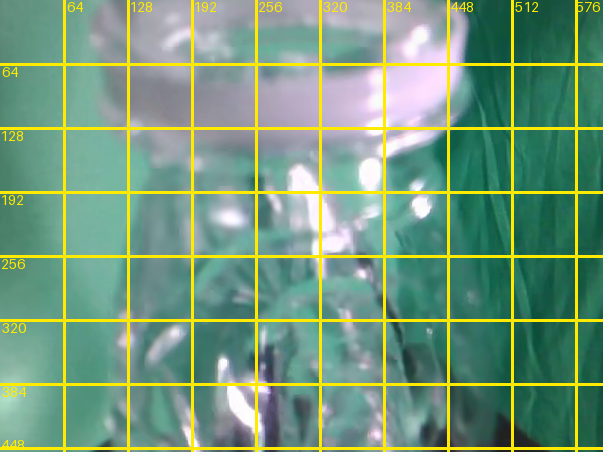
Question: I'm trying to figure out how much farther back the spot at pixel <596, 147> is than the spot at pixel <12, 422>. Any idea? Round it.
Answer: approx. 20 cm

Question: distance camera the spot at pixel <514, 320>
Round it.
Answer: approx. 37 cm

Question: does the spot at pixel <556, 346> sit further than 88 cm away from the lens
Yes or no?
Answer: no

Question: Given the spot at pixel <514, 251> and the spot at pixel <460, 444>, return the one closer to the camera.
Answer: the spot at pixel <460, 444>

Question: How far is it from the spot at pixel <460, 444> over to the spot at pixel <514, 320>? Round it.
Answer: approx. 32 cm

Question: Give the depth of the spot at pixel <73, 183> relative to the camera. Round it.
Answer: approx. 17 cm

